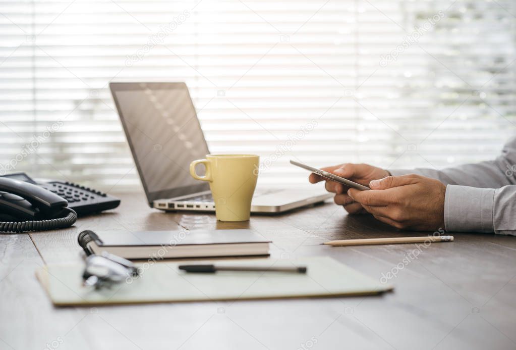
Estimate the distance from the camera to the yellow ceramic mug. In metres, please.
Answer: about 1.18 metres
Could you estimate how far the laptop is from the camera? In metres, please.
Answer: about 1.46 metres
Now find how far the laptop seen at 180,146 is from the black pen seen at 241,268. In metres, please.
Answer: about 0.59 metres
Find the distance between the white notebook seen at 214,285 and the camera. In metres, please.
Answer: about 0.86 metres
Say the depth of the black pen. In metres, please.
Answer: about 0.90 metres
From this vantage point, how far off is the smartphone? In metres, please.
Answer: about 1.16 metres
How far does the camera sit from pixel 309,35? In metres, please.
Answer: about 1.85 metres
